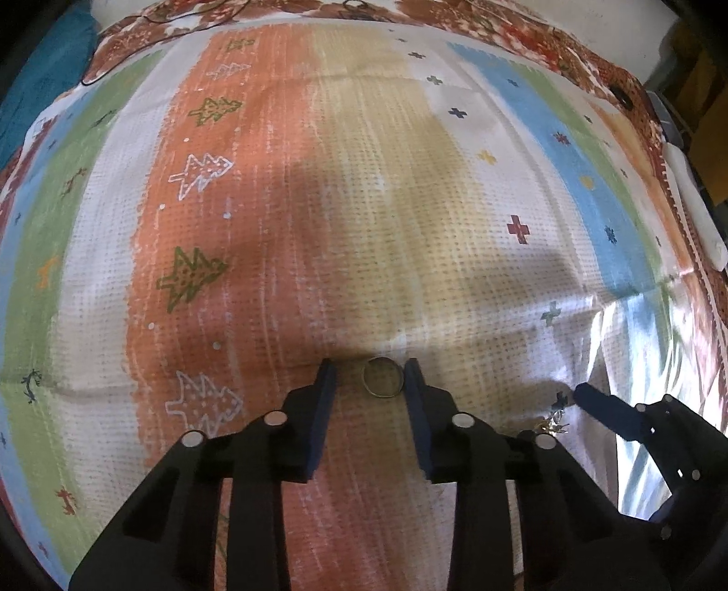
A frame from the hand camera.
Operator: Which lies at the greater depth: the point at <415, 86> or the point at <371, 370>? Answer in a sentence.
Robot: It would be the point at <415, 86>.
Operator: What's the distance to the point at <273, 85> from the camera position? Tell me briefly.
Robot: Somewhere near 15.9 centimetres.
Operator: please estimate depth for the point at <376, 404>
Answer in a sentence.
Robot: The camera is 11.5 centimetres from the point at <376, 404>.
